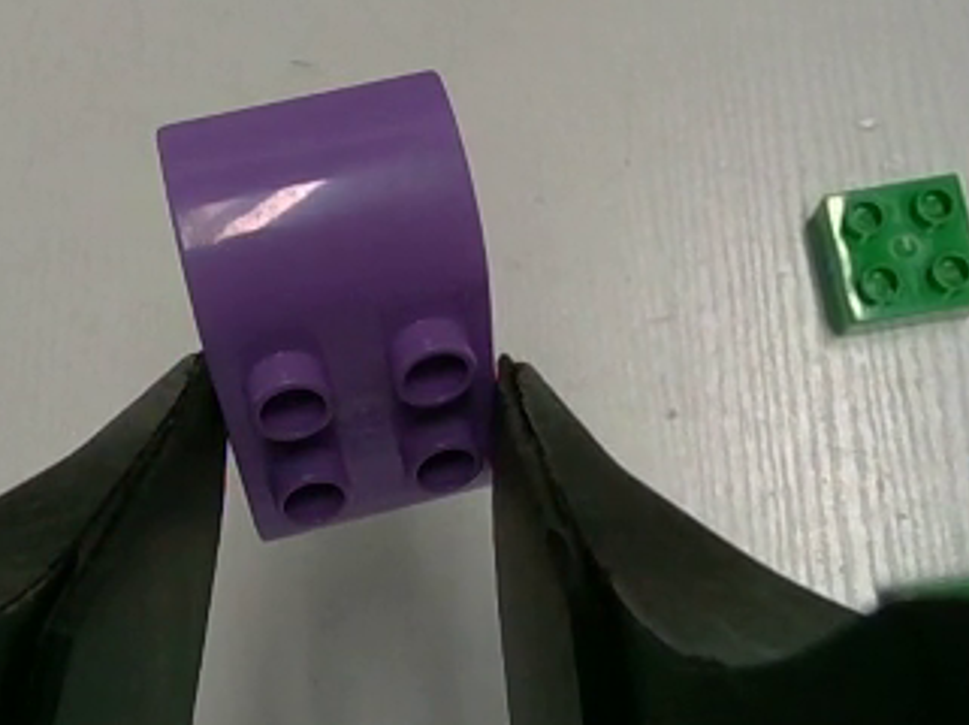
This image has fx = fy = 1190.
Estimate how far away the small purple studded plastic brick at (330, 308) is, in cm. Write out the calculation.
Physical span ≈ 3.1 cm
Opposite edges: (200, 336), (487, 275)
Span in the image = √((487 - 200)² + (336 - 275)²) = 293 px
Depth = focal length × physical span / span in the image = 1190 × 3.1 / 293 = 12.6 cm
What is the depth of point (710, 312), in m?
0.298
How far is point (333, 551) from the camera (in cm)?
30.0
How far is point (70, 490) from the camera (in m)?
0.099
